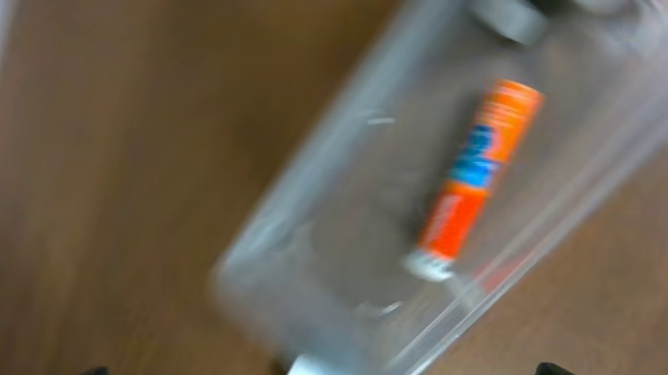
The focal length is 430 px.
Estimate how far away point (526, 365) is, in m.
0.339
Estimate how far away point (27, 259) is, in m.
0.432
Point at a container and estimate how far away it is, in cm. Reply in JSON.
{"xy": [320, 294], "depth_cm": 36.6}
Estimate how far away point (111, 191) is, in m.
0.395
